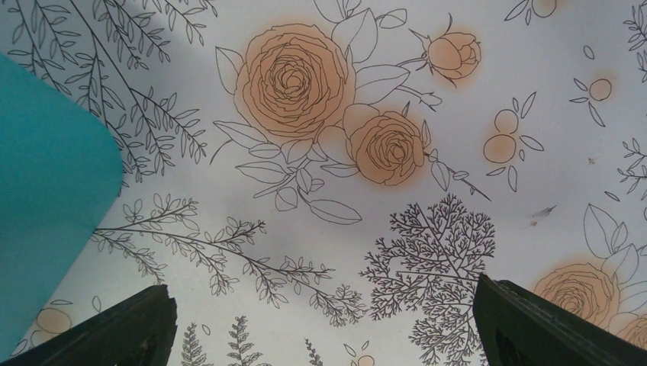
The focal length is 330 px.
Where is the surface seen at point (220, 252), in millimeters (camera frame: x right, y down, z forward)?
(-40, 26, 125)

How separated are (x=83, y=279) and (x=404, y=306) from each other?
0.126m

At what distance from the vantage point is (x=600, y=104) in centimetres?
12.2

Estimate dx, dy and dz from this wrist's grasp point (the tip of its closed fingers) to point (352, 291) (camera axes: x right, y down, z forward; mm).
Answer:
(9, 9, 36)

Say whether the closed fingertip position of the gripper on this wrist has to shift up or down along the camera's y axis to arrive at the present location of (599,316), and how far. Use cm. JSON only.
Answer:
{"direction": "down", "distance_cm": 2.2}

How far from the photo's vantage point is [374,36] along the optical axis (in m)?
0.113

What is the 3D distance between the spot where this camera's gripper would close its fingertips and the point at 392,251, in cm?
4.2

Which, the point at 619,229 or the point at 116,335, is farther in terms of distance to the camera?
the point at 619,229

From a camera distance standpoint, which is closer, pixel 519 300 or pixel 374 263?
pixel 519 300

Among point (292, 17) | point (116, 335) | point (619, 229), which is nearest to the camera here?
point (116, 335)

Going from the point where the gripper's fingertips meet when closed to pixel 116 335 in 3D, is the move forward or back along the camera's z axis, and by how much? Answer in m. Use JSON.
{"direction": "back", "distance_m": 0.024}

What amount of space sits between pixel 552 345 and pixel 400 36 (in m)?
0.099

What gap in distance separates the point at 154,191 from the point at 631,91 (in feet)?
0.592

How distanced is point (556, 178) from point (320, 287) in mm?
102

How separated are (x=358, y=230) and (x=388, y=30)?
0.239ft

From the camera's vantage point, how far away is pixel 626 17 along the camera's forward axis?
0.381 feet

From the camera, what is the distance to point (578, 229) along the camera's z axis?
0.131m

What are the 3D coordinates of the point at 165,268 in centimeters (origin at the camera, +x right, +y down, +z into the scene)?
(-6.1, 3.1, 12.5)

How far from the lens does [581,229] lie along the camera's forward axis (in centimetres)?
13.2

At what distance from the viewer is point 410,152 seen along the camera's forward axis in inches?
4.78

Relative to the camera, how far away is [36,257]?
94 millimetres

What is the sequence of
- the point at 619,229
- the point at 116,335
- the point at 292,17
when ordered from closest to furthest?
the point at 116,335 → the point at 292,17 → the point at 619,229

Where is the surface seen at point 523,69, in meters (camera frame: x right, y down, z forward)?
(0.072, -0.042, 0.118)

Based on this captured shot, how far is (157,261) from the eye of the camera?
124 millimetres

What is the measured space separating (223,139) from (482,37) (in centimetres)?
9.9

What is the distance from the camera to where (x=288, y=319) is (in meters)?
0.132

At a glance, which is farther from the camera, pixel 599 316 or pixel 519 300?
pixel 599 316
